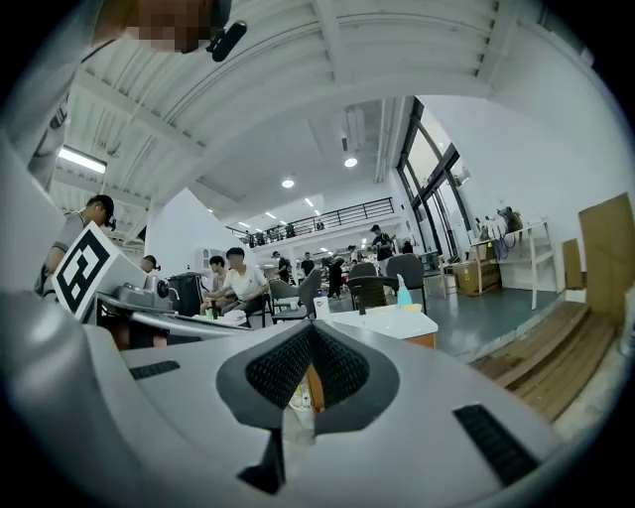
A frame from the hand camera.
Operator: How much further away from here is the spot at x=247, y=201 than the spot at x=426, y=141 in cm? Round it. Write numbers in words.
Robot: Three hundred sixty-six centimetres
Operator: Which is the more distant of the spot at x=378, y=155 and the spot at x=301, y=180?
Robot: The spot at x=301, y=180
Operator: What's the z-distance of the spot at x=271, y=173 from the camera in cm? Round it. Write numbers in words.
Robot: Five hundred forty-eight centimetres
Operator: The spot at x=247, y=201 is how far from the spot at x=271, y=173 in cm? Round it. Write numbers in words.
Robot: One hundred ninety-eight centimetres
Operator: If you measured straight from the spot at x=426, y=141 to the spot at x=176, y=255 with a ruler, what would you get in cm? Round it. Write numbers in words.
Robot: Six hundred seventy-three centimetres
Operator: distance camera the spot at x=399, y=244
Answer in cm. Round it. Write numbers in words.
Robot: Five hundred sixty-six centimetres
Operator: Taking depth into account, what's the distance between the spot at x=378, y=155 and the spot at x=399, y=244 in cm? Round it. Write numbers in words.
Robot: Three hundred sixty centimetres
Operator: How far does the camera sit from the spot at x=176, y=255 in cm? Round it. Write numbers in words.
Robot: Two hundred sixty-one centimetres
